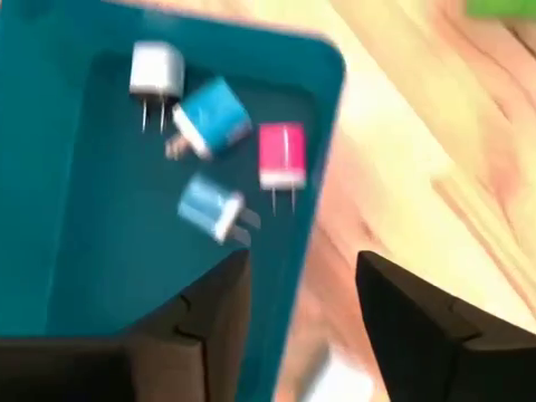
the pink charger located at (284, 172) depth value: 21.7 centimeters.
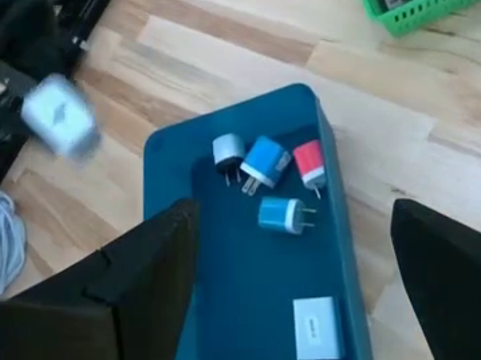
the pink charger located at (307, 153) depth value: 39.5 centimeters.
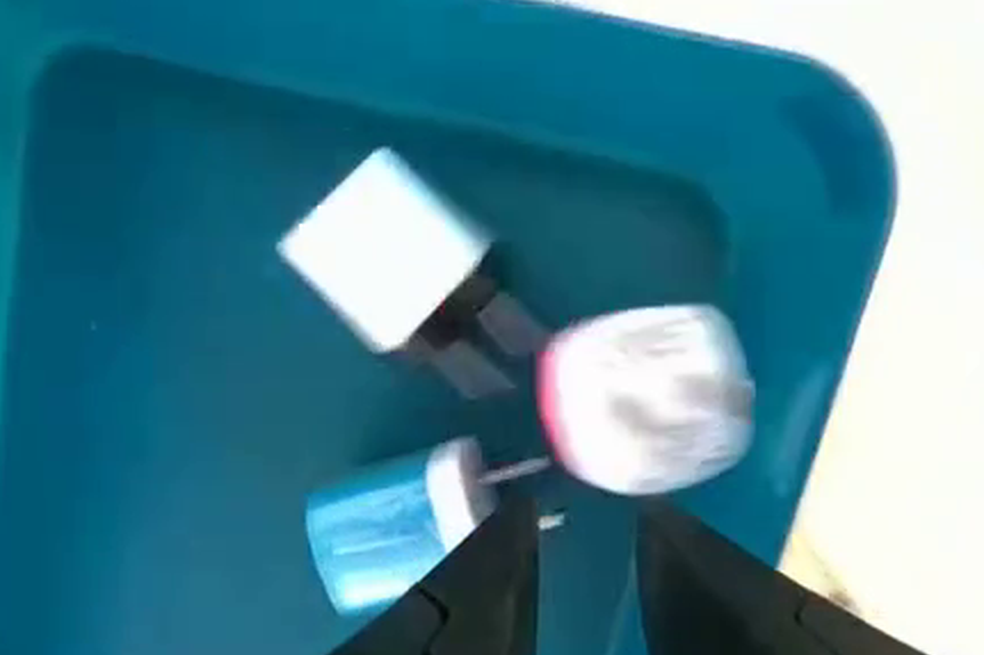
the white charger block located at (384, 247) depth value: 13.7 centimeters.
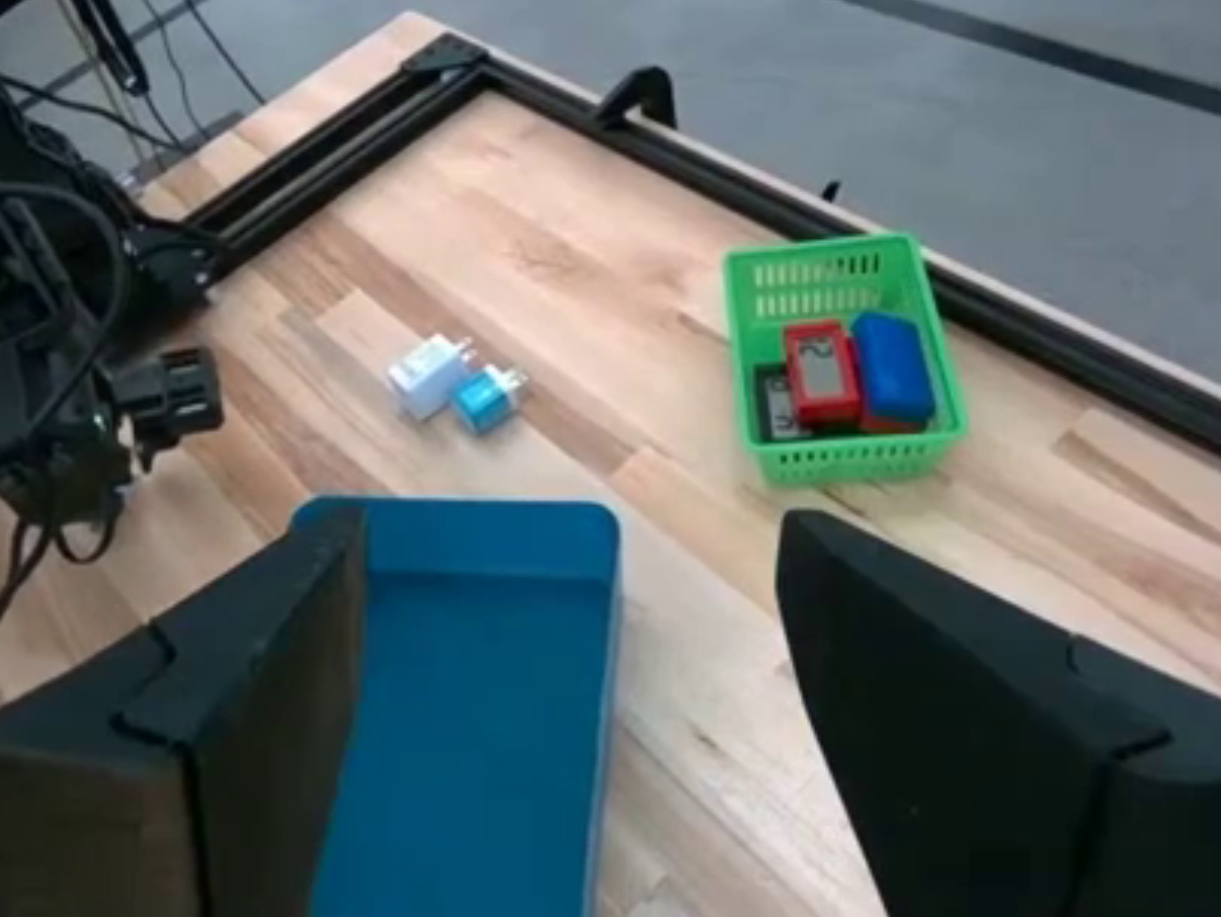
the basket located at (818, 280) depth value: 62.1 centimeters.
